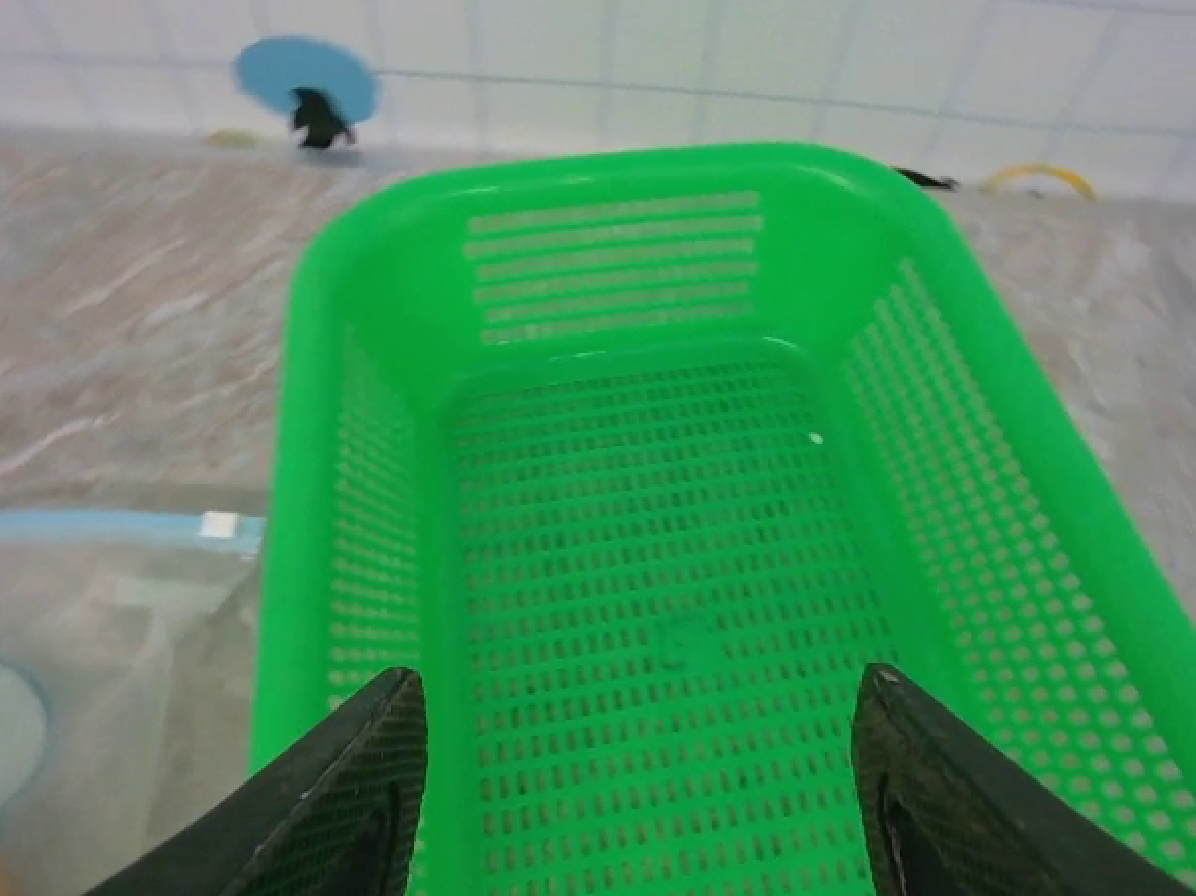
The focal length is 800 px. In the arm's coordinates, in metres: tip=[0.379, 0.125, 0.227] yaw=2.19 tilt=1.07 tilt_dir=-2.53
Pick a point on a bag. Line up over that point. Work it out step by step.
Bag: at (110, 643)
Going straight down, the gripper lands at: (627, 886)
Error right in the picture ≈ -0.209 m
Error up in the picture ≈ 0.083 m
Picture right, in the arm's axes = (cos(yaw), sin(yaw)) = (cos(2.19), sin(2.19)) = (-0.580, 0.814)
Picture up, in the arm's axes = (-sin(yaw), cos(yaw)) = (-0.814, -0.580)
Move = error right · picture right + error up · picture up = -0.209 · (-0.580, 0.814) + 0.083 · (-0.814, -0.580) = (0.054, -0.218) m
Goal = tip + move = (0.379, 0.125) + (0.054, -0.218) = (0.433, -0.093) m
Length of the move = √(0.054² + (-0.218)²) = 0.225 m
Already lined up (within 0.02 m)? 0.225 ≥ 0.02, so no
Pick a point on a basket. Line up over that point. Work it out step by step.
Basket: at (635, 240)
Going straight down, the gripper lands at: (627, 886)
Error right in the picture ≈ 0.003 m
Error up in the picture ≈ 0.251 m
Picture right, in the arm's axes = (cos(yaw), sin(yaw)) = (cos(2.19), sin(2.19)) = (-0.580, 0.814)
Picture up, in the arm's axes = (-sin(yaw), cos(yaw)) = (-0.814, -0.580)
Move = error right · picture right + error up · picture up = 0.003 · (-0.580, 0.814) + 0.251 · (-0.814, -0.580) = (-0.206, -0.143) m
Goal = tip + move = (0.379, 0.125) + (-0.206, -0.143) = (0.173, -0.018) m
Length of the move = √((-0.206)² + (-0.143)²) = 0.251 m
Already lined up (within 0.02 m)? 0.251 ≥ 0.02, so no
